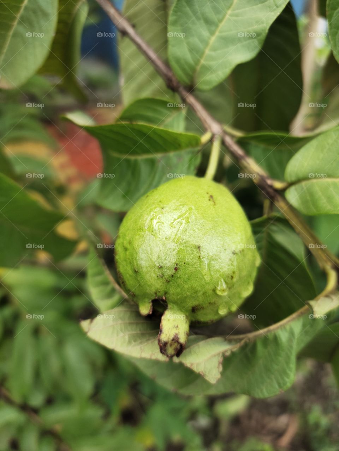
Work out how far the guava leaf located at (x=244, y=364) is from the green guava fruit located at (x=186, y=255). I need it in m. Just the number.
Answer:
0.064
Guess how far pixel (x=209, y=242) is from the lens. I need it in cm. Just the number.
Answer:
21.2
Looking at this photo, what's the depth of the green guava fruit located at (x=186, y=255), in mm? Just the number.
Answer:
210
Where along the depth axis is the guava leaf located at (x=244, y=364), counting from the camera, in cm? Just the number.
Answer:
24.1
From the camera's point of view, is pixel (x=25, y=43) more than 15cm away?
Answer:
yep
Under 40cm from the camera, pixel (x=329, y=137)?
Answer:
yep
